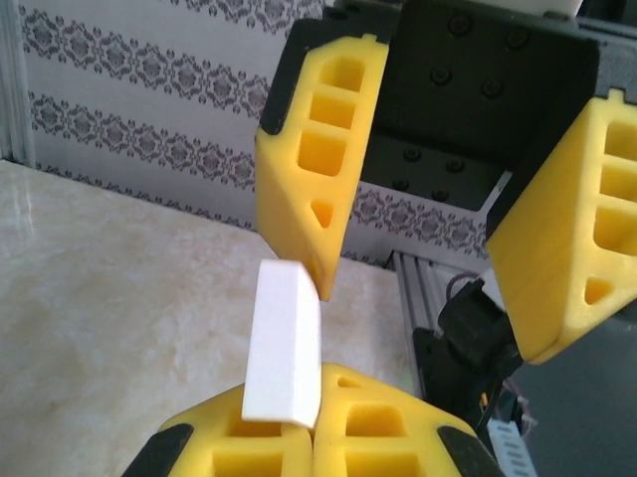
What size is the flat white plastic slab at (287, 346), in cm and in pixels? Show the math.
Actual size ≈ 3.0 cm
Opposite edges: (278, 422), (297, 263)
Apparent size = √((297 − 278)² + (422 − 263)²) = 160 px
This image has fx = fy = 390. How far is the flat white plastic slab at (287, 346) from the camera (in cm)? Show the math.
Distance from the camera = focal length × actual size ÷ apparent size = 390 × 3.0 ÷ 160 = 7.3 cm
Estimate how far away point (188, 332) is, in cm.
45.8
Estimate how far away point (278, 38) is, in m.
0.592
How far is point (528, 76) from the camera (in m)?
0.113
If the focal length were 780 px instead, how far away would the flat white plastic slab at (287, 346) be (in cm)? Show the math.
Distance from the camera = focal length × actual size ÷ apparent size = 780 × 3.0 ÷ 160 = 14.6 cm
